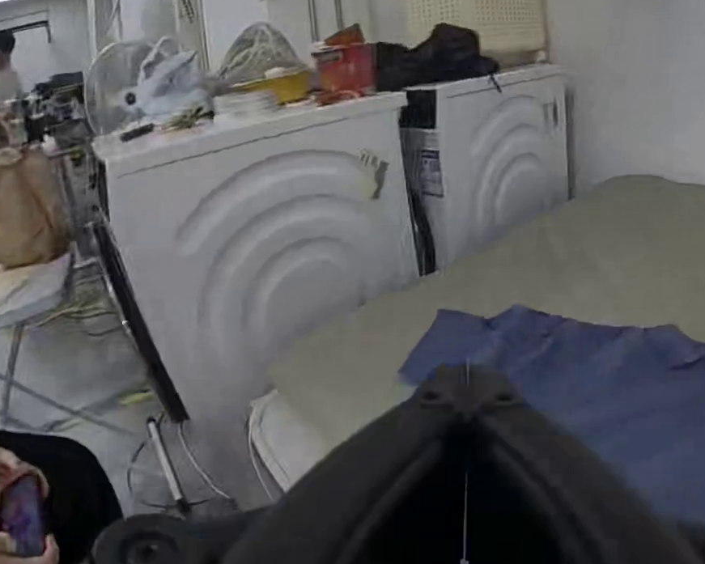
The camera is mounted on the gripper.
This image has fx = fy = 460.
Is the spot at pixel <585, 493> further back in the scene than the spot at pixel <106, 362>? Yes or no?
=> no
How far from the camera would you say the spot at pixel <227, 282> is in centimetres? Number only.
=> 75.3
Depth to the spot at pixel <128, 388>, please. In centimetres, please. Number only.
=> 159.7
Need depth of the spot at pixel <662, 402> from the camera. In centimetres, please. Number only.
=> 44.3
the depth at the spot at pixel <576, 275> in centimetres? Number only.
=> 74.0
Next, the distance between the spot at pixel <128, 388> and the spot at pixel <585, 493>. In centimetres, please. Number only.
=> 180.3
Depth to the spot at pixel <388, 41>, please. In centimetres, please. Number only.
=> 161.2
